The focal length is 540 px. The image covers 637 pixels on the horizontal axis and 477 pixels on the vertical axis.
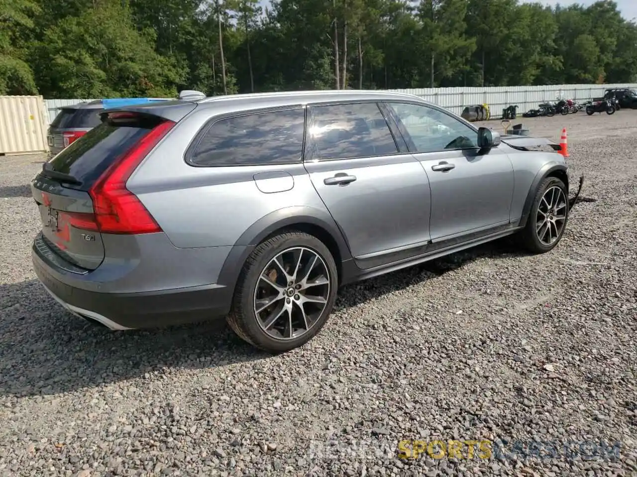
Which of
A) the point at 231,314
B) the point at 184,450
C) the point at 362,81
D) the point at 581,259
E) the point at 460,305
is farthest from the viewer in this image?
the point at 362,81

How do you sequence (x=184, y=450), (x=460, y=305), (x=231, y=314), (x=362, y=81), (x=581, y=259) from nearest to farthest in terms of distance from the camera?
(x=184, y=450) → (x=231, y=314) → (x=460, y=305) → (x=581, y=259) → (x=362, y=81)

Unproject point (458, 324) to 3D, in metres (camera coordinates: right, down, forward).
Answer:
(1.01, 0.62, 3.91)

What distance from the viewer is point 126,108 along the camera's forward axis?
138 inches

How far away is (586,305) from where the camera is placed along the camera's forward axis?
13.5 ft

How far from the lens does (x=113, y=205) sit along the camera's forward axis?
2.95 metres

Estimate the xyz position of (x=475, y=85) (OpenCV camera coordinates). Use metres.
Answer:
(20.85, -20.32, 71.69)

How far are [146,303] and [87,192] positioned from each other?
72 centimetres

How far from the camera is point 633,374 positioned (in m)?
3.15

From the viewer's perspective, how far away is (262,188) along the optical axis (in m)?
3.37

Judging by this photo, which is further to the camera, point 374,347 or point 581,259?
point 581,259

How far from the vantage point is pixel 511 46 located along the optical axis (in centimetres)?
7325

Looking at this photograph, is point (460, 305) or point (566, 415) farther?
point (460, 305)

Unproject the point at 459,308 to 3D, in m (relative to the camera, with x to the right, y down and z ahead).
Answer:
(1.09, 0.55, 4.18)

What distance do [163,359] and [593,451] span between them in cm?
256

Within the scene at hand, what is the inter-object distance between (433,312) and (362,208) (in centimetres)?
102

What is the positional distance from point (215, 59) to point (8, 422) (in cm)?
6137

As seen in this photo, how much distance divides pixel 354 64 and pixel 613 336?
71.2 metres

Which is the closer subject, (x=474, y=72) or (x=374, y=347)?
(x=374, y=347)

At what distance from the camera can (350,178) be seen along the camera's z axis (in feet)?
12.4

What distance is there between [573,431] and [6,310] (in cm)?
422

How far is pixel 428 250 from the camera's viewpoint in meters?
4.38

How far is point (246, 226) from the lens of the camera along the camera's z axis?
325cm
